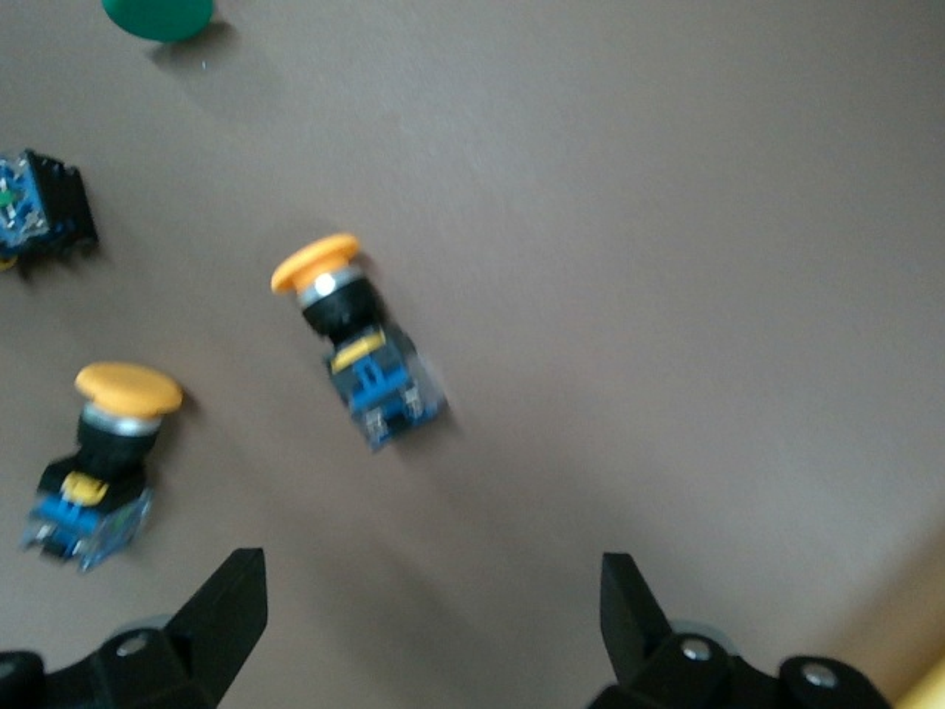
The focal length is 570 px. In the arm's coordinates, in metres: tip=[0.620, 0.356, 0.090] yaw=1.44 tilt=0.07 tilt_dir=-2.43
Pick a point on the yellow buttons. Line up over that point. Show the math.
Yellow buttons: pixel (102, 457)
Spot straight below the gripper: (459, 478)
Gap right in the image ≈ -0.141 m
Gap up in the image ≈ 0.017 m
Image right, in the arm's axes = (cos(yaw), sin(yaw)) = (cos(1.44), sin(1.44)) = (0.130, 0.991)
Image up, in the arm's axes = (-sin(yaw), cos(yaw)) = (-0.991, 0.130)
Move = gap right × image right + gap up × image up = -0.141 × (0.130, 0.991) + 0.017 × (-0.991, 0.130) = (-0.035, -0.138) m
Target = tip + move = (0.620, 0.356) + (-0.035, -0.138) = (0.585, 0.218) m
Length of the move = √((-0.035)² + (-0.138)²) = 0.142 m
Lined up already (within 0.02 m)? 0.142 ≥ 0.02, so no
